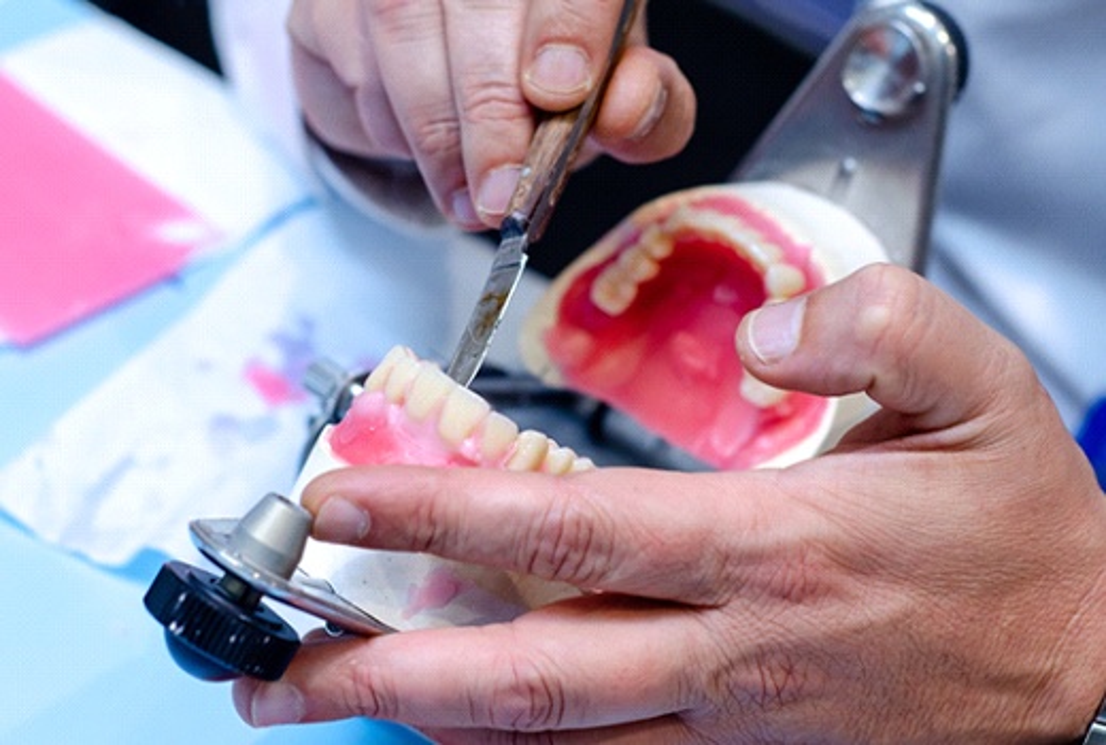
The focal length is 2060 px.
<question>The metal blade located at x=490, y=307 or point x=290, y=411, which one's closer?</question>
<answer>metal blade located at x=490, y=307</answer>
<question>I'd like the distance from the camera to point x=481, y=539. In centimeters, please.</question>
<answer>32.1</answer>
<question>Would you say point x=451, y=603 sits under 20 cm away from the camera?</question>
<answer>no</answer>
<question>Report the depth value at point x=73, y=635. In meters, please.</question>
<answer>0.426</answer>
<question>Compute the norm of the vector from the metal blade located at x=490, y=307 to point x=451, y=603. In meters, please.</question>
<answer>0.056</answer>
